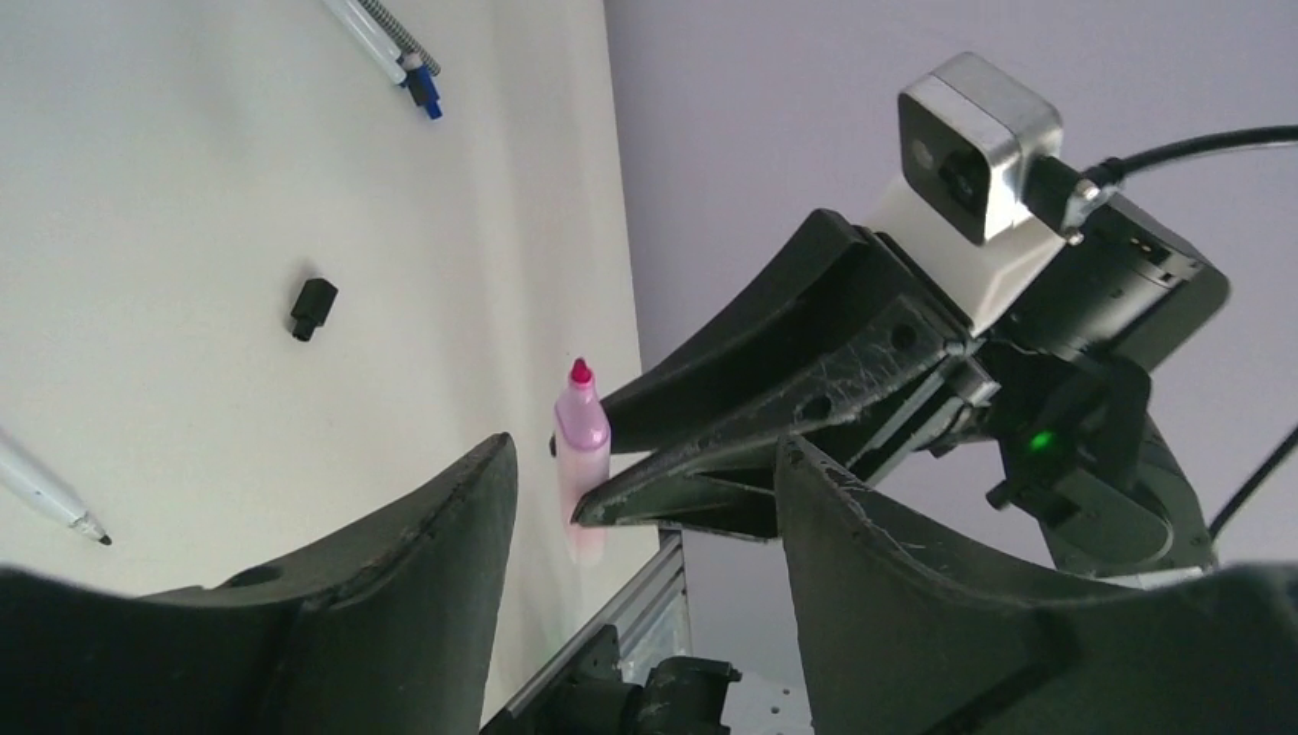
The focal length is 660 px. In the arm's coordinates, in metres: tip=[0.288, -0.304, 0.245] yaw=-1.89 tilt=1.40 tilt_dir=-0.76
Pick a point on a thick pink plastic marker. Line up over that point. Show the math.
Thick pink plastic marker: pixel (583, 437)
Where the gripper would land: (48, 473)
Gap right in the image ≈ 0.027 m
Gap up in the image ≈ 0.007 m
Image right, in the arm's axes = (cos(yaw), sin(yaw)) = (cos(-1.89), sin(-1.89)) = (-0.314, -0.949)
Image up, in the arm's axes = (-sin(yaw), cos(yaw)) = (0.949, -0.314)
Move = gap right × image right + gap up × image up = 0.027 × (-0.314, -0.949) + 0.007 × (0.949, -0.314) = (-0.002, -0.028) m
Goal = tip + move = (0.288, -0.304) + (-0.002, -0.028) = (0.286, -0.332) m
Length of the move = √((-0.002)² + (-0.028)²) = 0.028 m
Lined up to begin with (within 0.02 m)? 0.028 ≥ 0.02, so no
